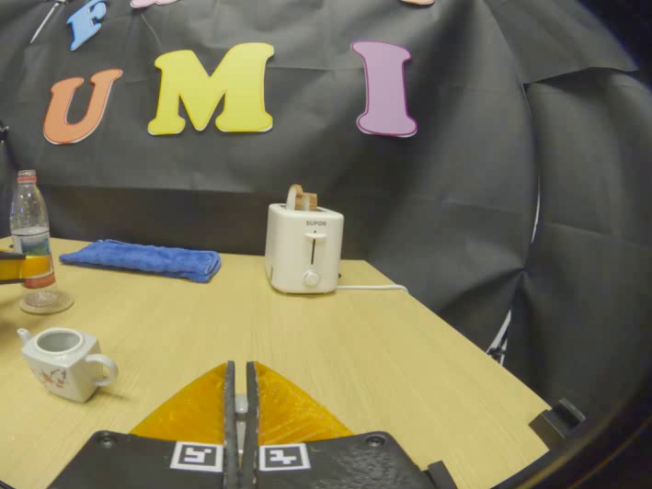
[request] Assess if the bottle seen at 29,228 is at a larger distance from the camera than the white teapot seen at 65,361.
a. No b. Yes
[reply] b
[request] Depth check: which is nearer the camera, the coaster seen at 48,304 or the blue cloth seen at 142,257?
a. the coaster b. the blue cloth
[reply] a
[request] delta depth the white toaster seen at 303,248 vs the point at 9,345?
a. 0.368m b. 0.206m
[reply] a
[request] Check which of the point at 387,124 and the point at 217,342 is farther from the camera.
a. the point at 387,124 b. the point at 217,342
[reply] a
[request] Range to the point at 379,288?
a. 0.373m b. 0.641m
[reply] b
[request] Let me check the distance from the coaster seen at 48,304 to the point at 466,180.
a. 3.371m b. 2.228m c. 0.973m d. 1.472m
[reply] c
